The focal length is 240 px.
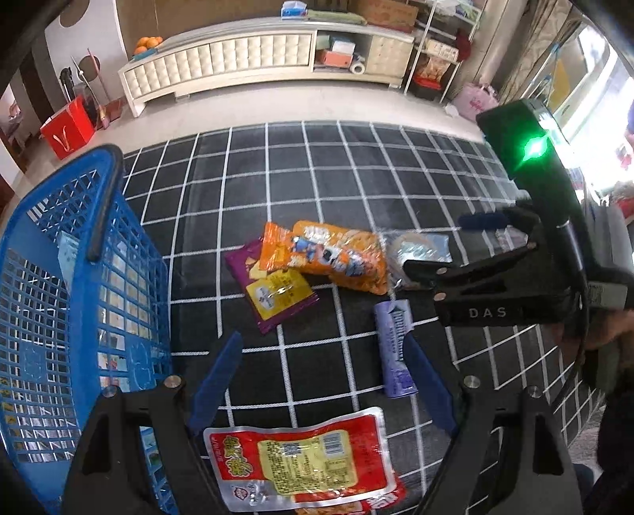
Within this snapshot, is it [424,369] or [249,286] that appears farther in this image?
[249,286]

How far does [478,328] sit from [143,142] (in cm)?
144.2

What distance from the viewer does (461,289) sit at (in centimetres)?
11.5

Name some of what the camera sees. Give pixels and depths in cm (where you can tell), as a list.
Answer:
- purple pouch (277,293): 19.5 cm
- blue basket (79,317)
- red pack (301,460): 14.2 cm

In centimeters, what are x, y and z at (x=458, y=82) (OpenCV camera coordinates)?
(92.2, -121.9, 107.5)

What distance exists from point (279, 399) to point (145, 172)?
0.315 meters

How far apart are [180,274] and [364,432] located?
0.682ft

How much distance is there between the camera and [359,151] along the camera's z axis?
284mm

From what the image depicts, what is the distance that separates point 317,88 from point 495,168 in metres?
1.201

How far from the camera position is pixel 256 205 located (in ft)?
0.774

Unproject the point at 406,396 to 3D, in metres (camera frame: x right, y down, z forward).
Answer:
(0.073, 0.111, 0.175)

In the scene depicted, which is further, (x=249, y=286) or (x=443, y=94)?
(x=443, y=94)

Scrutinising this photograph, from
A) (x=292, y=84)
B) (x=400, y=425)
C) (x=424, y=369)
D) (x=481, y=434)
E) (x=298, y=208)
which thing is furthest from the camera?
(x=292, y=84)

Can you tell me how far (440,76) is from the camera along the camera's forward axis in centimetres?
106.1

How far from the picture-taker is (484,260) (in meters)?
0.116

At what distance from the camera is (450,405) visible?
0.199 ft

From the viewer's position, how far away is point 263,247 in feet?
0.537

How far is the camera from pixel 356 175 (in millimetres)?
265
